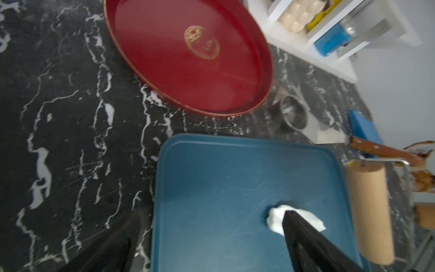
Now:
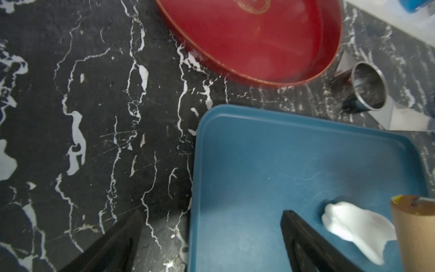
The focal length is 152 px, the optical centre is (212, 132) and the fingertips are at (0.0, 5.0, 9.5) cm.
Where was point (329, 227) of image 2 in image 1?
[271, 226]
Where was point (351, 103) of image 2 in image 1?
[285, 125]
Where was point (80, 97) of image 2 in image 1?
[47, 135]
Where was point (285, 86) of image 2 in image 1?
[233, 115]
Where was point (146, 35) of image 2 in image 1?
[112, 78]
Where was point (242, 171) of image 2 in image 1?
[199, 188]
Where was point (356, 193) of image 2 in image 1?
[294, 196]
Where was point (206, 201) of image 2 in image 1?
[167, 217]
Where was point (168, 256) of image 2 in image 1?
out of view
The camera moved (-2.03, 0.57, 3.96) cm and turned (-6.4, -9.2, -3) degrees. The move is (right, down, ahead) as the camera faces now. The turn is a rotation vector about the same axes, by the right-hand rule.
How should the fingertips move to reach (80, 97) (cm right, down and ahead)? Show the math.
Match in image 1: (47, 135)
Lens distortion: small, but non-square pixels can throw off triangulation
Estimated depth ≈ 14.0 cm
Right of the camera ≈ -12.2 cm
Down from the camera ≈ -3.0 cm
From the fingertips = (right, down, depth) − fingertips = (-12.2, -3.0, 14.0) − (0.0, 5.0, 9.5) = (-12.2, -8.0, 4.5) cm
Would closing now pinch that exact spot? no
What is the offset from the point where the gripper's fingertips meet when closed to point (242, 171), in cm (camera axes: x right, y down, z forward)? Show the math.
Match in image 1: (199, 188)
Lens distortion: small
With the camera's turn undone = (199, 188) rotated by (6.4, 9.2, 3) degrees = (221, 169)
Shift in x = 221 − 242 = -21 px
Pixels from centre = 221 − 212 = 9 px
Depth = (focal length × move right − pixels from centre × move ahead) / shift = (152 × (-2.03) − 9 × 3.96) / (-21) = (-308.56 − 35.64) / (-21) = -344.2 / (-21) = 16.4 cm
Right of the camera ≈ 3.2 cm
Down from the camera ≈ 3.9 cm
From the fingertips = (right, down, depth) − fingertips = (3.2, 3.9, 16.4) − (0.0, 5.0, 9.5) = (3.2, -1.1, 6.9) cm
Would closing now pinch that exact spot? no
